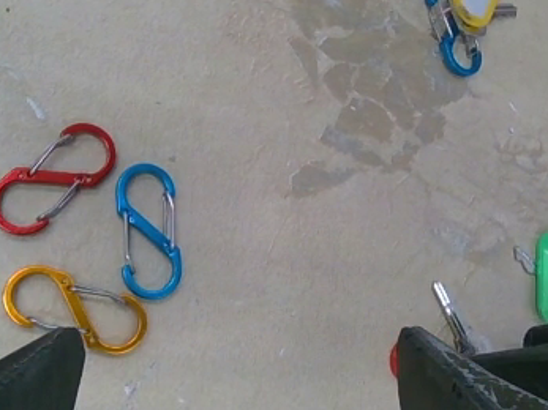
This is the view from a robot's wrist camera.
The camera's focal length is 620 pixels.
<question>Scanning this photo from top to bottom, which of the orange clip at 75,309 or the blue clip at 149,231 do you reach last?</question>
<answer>the orange clip</answer>
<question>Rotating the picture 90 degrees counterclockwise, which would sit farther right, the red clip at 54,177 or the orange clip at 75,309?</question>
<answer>the orange clip</answer>
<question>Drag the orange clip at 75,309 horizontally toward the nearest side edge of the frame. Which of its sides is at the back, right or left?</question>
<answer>right</answer>
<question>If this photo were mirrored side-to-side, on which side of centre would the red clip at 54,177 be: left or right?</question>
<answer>right</answer>
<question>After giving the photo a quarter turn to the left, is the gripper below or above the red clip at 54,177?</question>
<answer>above</answer>
